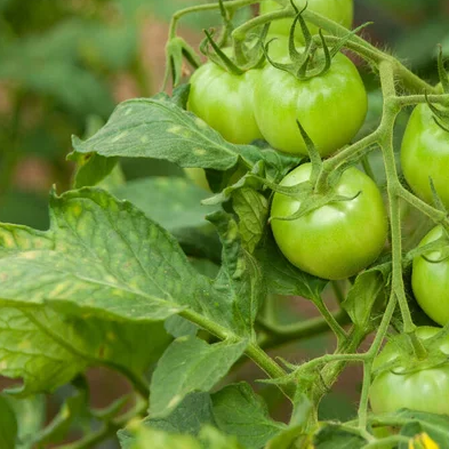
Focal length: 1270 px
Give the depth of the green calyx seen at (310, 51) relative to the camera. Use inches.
23.9
